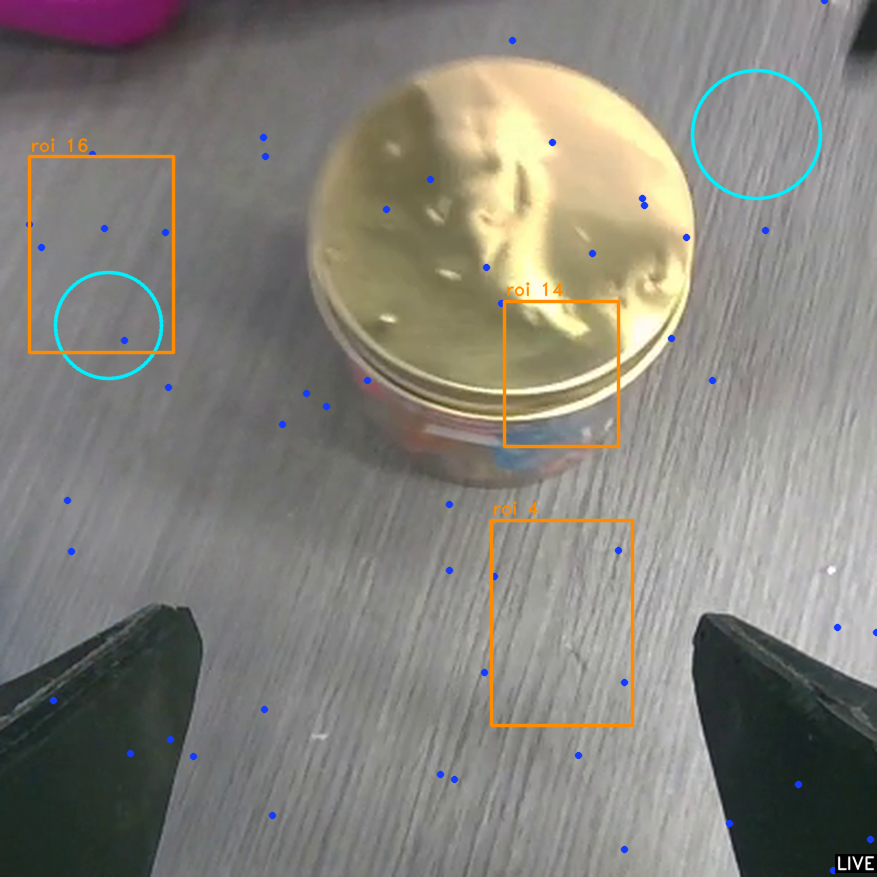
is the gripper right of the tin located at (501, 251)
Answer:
no
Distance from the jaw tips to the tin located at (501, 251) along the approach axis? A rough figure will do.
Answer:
7cm
